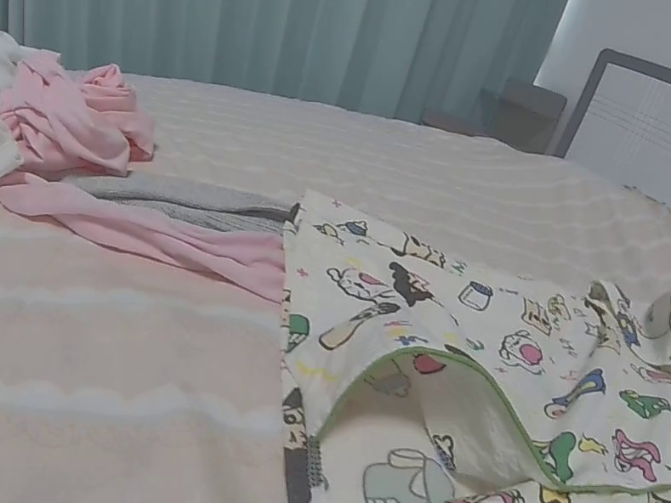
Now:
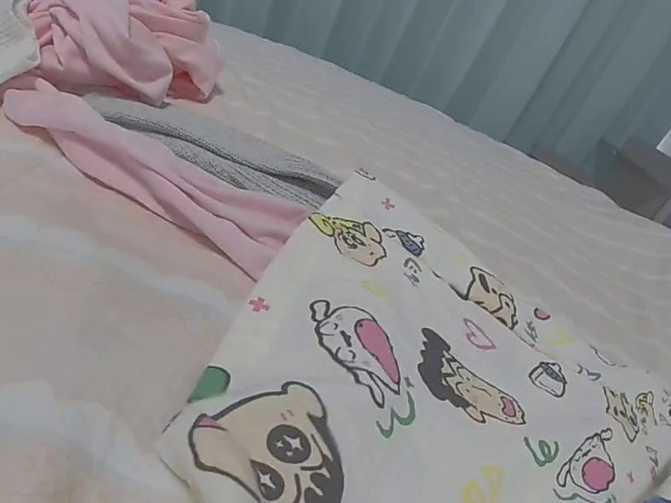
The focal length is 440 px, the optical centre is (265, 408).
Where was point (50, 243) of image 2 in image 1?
[113, 301]
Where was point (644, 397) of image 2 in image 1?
[555, 299]
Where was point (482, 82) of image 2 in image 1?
[363, 66]
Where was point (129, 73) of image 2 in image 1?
[97, 154]
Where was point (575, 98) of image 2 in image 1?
[450, 59]
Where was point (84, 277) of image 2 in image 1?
[151, 318]
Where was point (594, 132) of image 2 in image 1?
[474, 85]
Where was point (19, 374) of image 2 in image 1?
[145, 387]
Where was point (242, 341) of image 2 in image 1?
[271, 334]
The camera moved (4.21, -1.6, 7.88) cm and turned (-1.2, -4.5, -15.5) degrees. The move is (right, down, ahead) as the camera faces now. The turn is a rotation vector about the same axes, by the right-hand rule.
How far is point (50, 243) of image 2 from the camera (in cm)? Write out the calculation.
In image 1: (113, 301)
Lens distortion: too large to triangulate
Depth by eye ~ 16.8 cm
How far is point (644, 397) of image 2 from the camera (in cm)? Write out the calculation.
In image 1: (555, 299)
Lens distortion: too large to triangulate
Depth by eye ~ 24.9 cm
